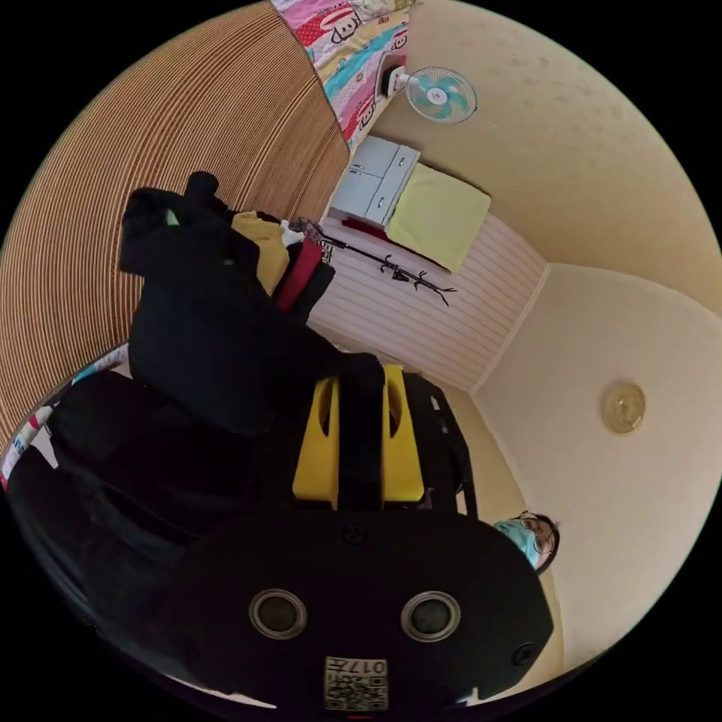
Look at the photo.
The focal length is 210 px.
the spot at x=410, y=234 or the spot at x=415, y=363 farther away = The spot at x=415, y=363
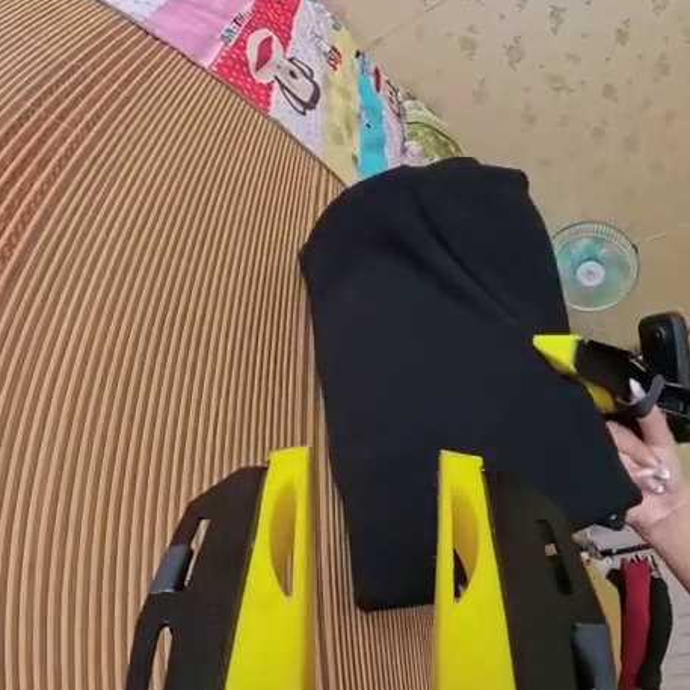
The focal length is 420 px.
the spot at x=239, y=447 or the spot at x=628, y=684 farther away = The spot at x=628, y=684
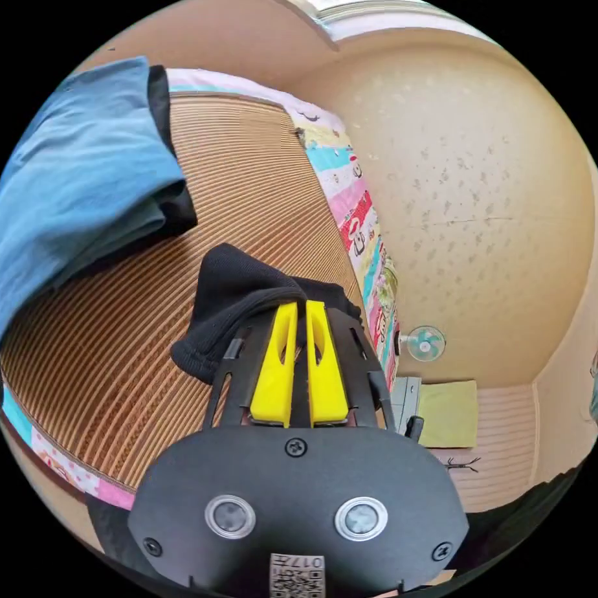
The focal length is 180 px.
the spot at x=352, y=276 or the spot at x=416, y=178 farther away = The spot at x=416, y=178
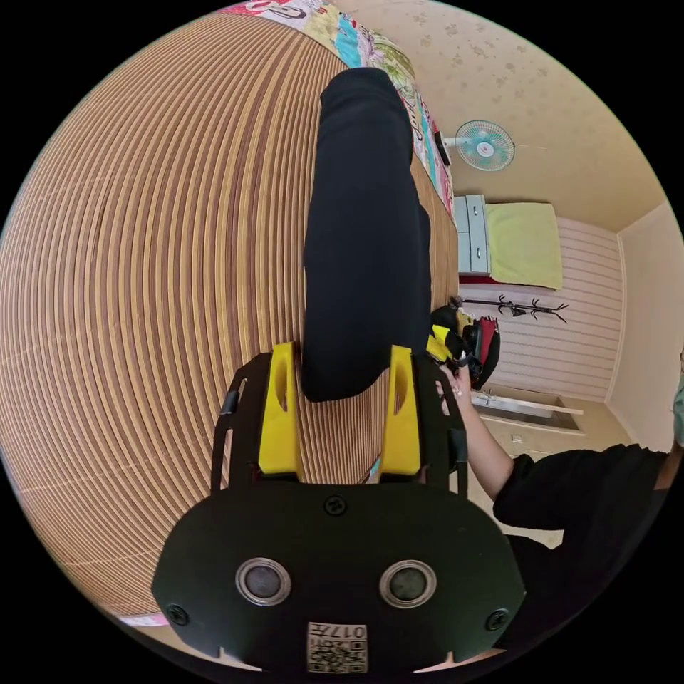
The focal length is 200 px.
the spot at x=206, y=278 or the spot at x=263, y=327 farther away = The spot at x=263, y=327
